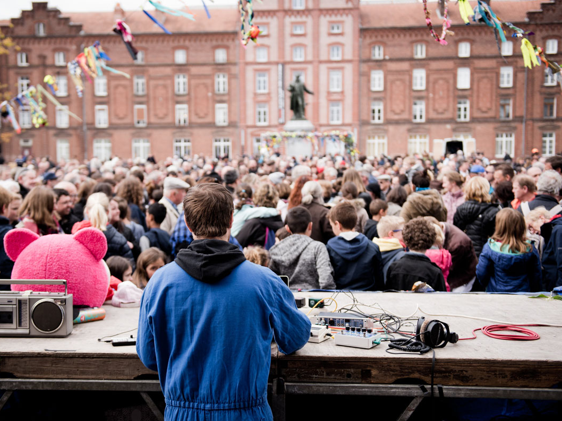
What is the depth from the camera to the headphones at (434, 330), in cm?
300.6
